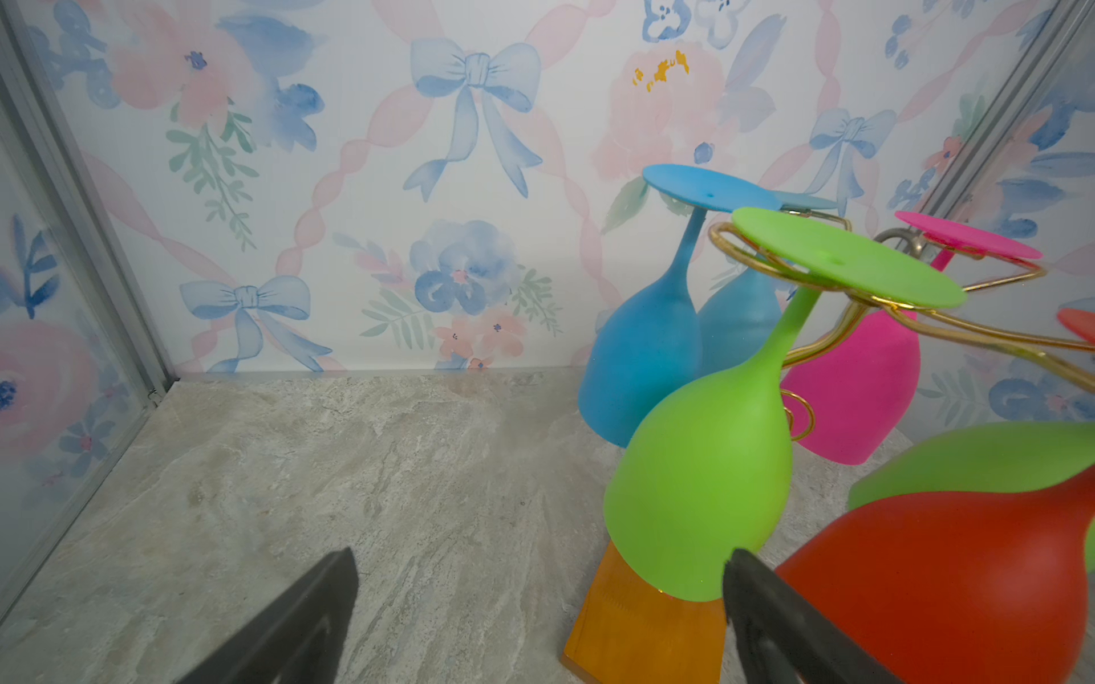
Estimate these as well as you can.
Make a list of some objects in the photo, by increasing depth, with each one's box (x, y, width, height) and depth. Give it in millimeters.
- green plastic wine glass: [604, 209, 360, 392]; 173 mm
- blue plastic wine glass: [578, 165, 203, 282]; 247 mm
- pink plastic wine glass: [782, 211, 261, 254]; 285 mm
- blue plastic wine glass: [698, 191, 139, 185]; 319 mm

